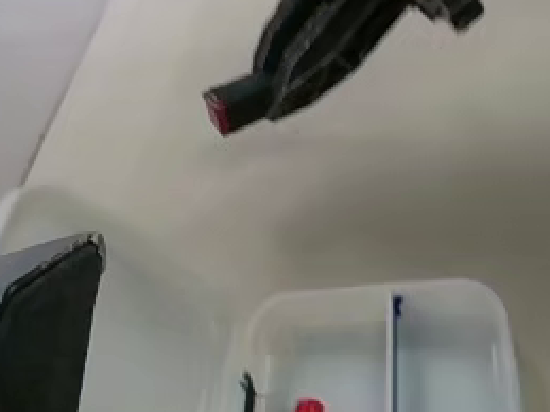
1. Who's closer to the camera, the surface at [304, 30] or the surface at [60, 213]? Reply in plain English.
the surface at [60, 213]
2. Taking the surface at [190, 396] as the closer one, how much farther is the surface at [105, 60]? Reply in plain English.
It's 18.9 centimeters farther away.
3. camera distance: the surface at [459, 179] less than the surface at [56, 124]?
Yes
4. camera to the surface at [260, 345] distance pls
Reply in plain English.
The camera is 28.5 centimeters from the surface at [260, 345].
